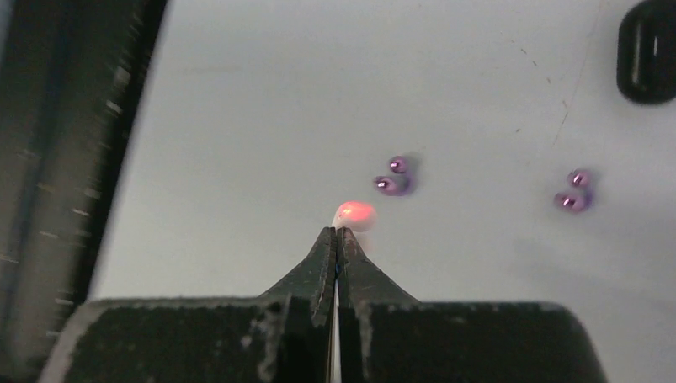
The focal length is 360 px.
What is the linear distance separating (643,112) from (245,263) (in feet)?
1.001

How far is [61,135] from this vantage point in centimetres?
30.4

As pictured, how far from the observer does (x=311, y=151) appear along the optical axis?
27.6 centimetres

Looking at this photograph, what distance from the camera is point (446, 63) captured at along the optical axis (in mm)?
256

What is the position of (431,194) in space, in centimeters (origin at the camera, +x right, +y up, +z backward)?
(6.9, -0.2, -26.5)

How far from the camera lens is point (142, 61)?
0.293m

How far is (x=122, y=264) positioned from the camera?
1.019 ft

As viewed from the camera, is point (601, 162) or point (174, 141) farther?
point (174, 141)

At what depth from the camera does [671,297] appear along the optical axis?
0.809ft

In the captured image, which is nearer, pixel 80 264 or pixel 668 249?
pixel 668 249

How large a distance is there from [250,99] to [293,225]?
0.103 m

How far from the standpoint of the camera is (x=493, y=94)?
25.3cm

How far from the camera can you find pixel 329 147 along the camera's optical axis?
0.898ft

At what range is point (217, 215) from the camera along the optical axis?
0.292 meters

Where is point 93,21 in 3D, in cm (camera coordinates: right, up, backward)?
(-19.8, 13.7, -29.1)

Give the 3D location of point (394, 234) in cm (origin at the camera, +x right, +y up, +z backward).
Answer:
(4.2, -3.2, -27.1)

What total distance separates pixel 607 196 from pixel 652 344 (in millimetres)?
110

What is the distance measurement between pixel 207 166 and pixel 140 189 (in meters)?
0.065

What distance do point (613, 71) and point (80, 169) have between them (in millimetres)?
413

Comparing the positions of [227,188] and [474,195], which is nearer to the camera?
[474,195]

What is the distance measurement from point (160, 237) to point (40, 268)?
11.9 centimetres
